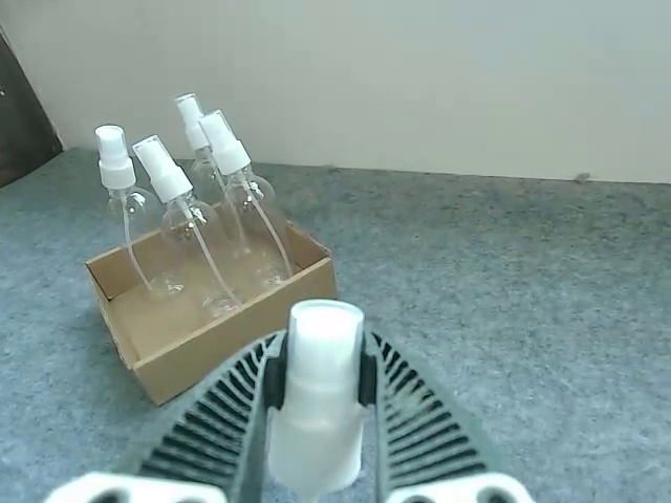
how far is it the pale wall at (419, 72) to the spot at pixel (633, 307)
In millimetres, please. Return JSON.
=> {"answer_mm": 275}
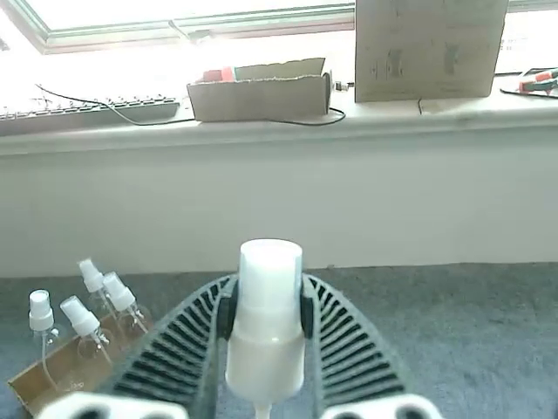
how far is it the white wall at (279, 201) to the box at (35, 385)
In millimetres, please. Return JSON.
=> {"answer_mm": 388}
